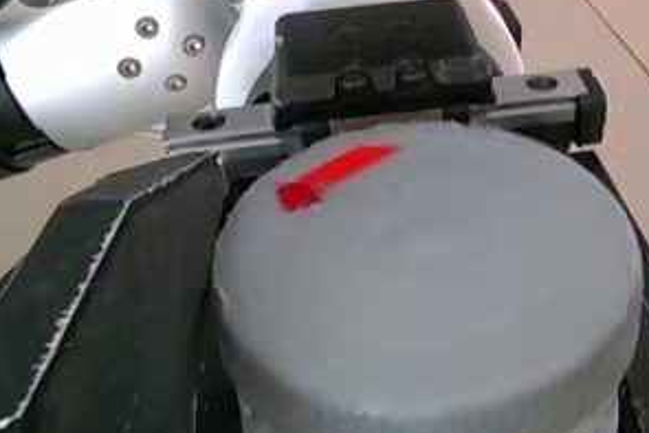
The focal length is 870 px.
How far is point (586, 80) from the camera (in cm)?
14.9
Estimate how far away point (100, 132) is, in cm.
22.4
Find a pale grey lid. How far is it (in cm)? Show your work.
Pixel: (430, 267)
Edge pixels: (218, 295), (639, 295)
Size in the image = 639 - 218 = 421 px
Physical size ≈ 4.3 cm
Distance = focal length · physical size / size in the image = 870 · 4.3 / 421 = 8.9 cm
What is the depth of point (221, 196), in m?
0.104
